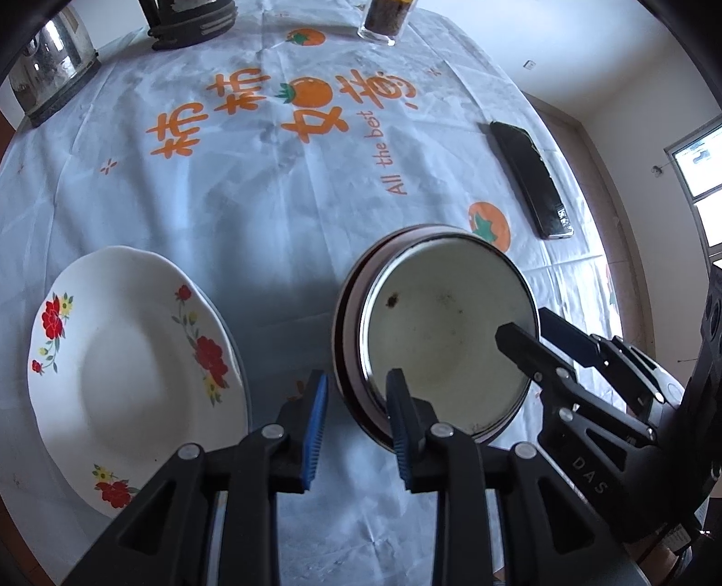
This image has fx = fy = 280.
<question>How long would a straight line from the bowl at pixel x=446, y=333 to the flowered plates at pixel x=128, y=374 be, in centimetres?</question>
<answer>about 20.9cm</answer>
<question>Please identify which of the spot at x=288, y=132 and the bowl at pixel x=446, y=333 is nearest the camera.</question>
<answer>the bowl at pixel x=446, y=333</answer>
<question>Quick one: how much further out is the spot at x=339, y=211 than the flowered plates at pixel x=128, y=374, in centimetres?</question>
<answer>about 7.2cm</answer>
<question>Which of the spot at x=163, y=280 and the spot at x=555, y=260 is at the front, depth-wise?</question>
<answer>the spot at x=163, y=280</answer>
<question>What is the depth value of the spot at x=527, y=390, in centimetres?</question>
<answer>about 13.4cm</answer>
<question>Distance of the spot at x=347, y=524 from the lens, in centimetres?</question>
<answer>about 15.0cm</answer>
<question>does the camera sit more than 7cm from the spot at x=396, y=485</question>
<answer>yes</answer>
